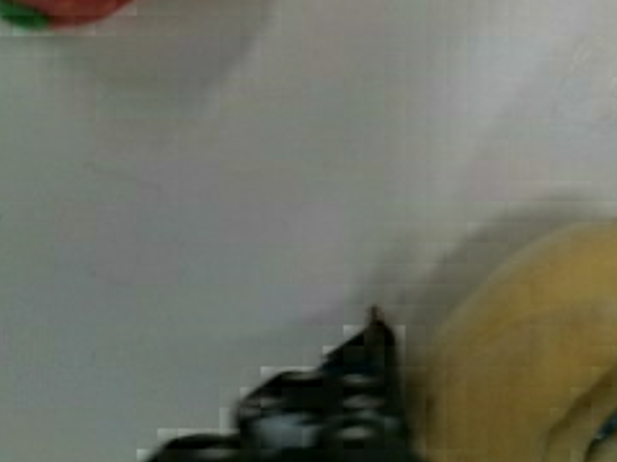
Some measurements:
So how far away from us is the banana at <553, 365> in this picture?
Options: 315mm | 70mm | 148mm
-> 148mm
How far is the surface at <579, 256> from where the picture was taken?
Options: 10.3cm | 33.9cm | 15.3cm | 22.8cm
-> 15.3cm
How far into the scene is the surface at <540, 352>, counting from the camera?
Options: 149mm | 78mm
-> 149mm
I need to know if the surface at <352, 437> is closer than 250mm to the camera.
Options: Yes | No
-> Yes
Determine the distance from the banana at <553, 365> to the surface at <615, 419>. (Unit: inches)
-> 0.7in
